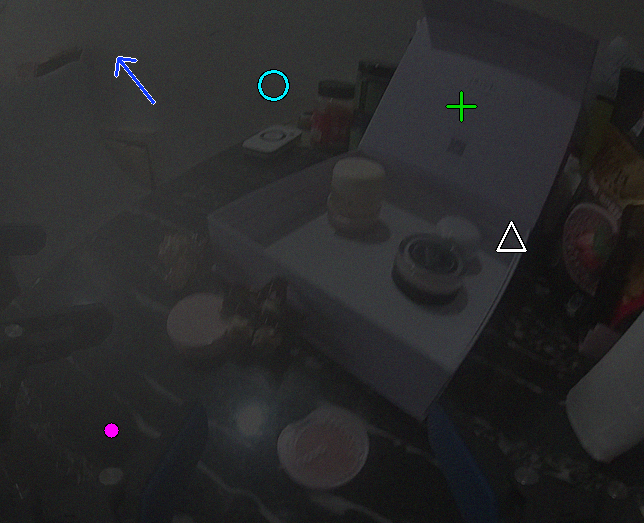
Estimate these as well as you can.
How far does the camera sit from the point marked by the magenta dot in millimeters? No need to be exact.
around 188 millimeters
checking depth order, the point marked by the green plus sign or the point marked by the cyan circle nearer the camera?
the point marked by the green plus sign
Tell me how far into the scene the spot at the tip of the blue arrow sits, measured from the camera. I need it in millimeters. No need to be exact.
around 779 millimeters
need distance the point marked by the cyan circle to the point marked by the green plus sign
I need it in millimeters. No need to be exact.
around 440 millimeters
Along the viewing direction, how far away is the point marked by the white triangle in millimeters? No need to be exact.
around 334 millimeters
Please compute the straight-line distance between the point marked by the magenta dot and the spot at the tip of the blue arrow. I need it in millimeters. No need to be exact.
around 1044 millimeters
